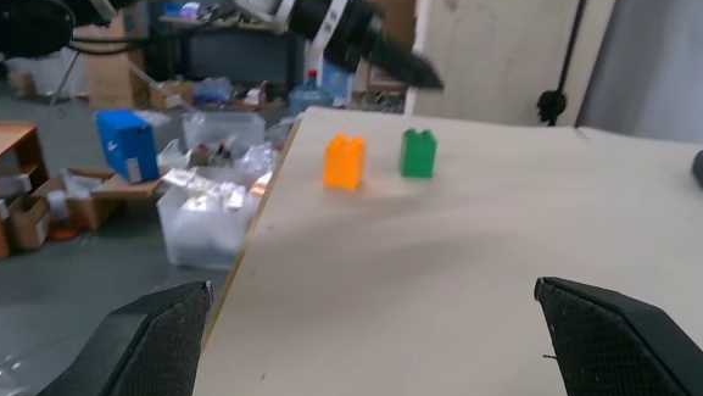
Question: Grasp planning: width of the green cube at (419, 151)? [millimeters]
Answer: ~34 mm

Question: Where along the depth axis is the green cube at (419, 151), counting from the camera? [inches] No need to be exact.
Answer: ~19 in

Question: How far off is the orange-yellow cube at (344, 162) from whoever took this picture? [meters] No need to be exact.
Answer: ~0.44 m

